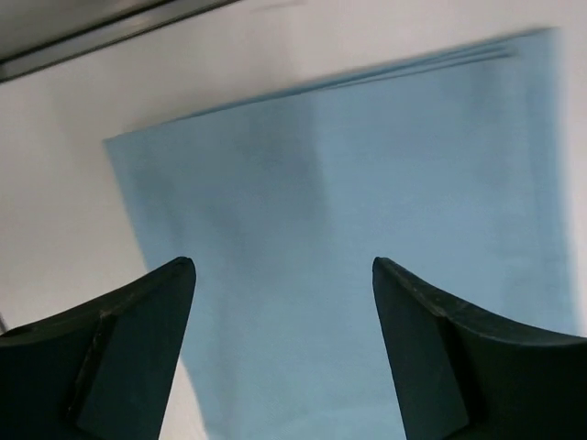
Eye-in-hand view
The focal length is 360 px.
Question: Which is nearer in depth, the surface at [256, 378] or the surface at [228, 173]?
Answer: surface at [228, 173]

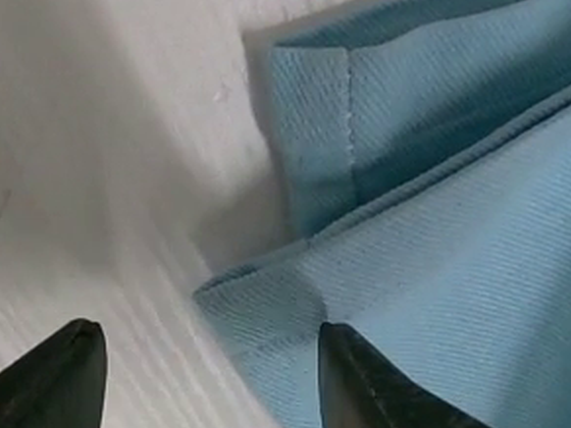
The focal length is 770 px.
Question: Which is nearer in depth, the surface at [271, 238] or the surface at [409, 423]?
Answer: surface at [409, 423]

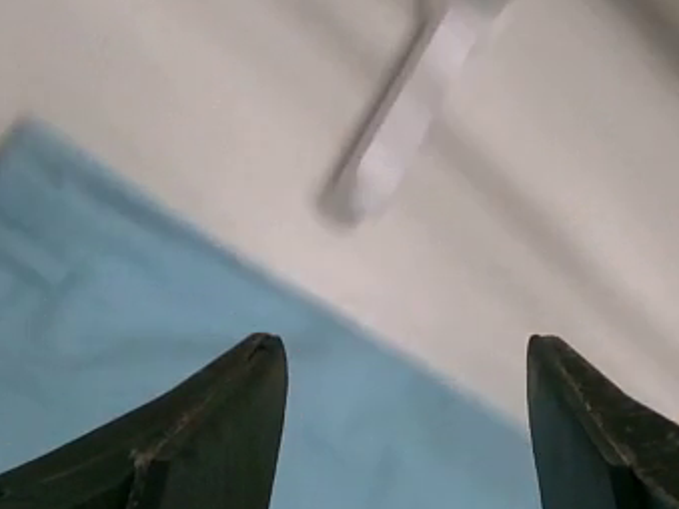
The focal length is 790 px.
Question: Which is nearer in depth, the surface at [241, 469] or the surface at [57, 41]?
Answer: surface at [241, 469]

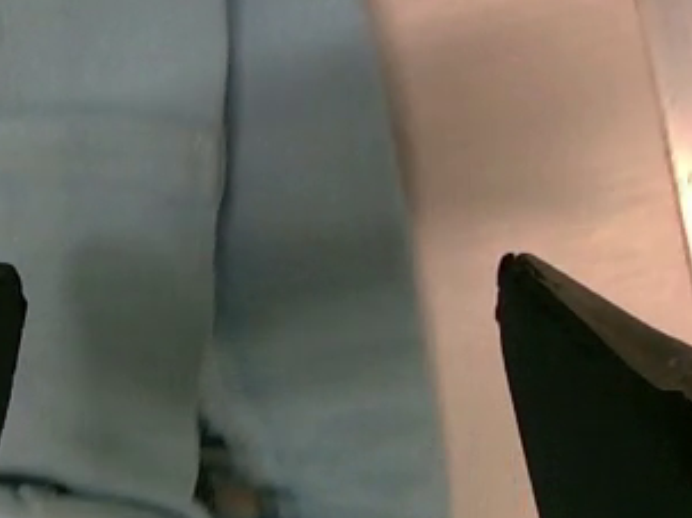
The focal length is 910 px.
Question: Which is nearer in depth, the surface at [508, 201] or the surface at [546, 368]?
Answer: surface at [546, 368]

